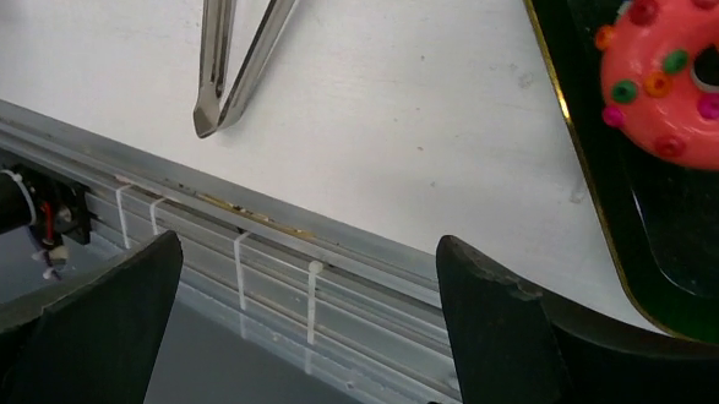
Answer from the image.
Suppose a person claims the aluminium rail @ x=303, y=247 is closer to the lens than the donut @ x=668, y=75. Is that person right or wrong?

Wrong

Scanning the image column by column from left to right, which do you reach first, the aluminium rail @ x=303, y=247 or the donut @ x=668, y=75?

The aluminium rail

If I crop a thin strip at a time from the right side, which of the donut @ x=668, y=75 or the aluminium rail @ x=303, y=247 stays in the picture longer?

The aluminium rail

